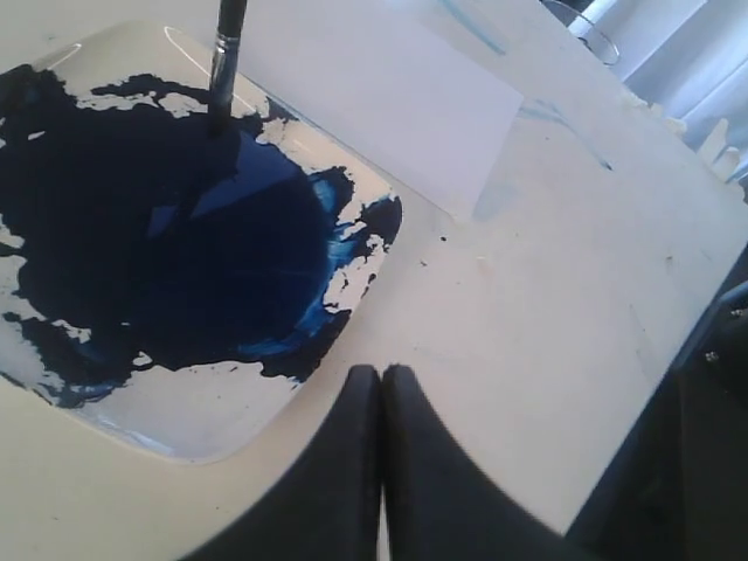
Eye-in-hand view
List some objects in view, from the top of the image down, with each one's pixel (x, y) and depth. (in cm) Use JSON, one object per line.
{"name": "white paper sheet", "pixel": [366, 73], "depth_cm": 49.3}
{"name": "white tray", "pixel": [166, 288], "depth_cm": 31.0}

